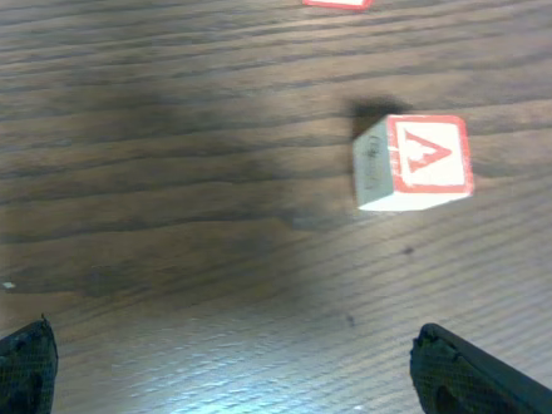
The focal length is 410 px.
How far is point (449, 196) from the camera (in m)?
0.144
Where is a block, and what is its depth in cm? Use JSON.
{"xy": [412, 149], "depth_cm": 14.3}
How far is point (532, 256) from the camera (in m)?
0.179
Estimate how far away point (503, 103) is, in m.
0.193
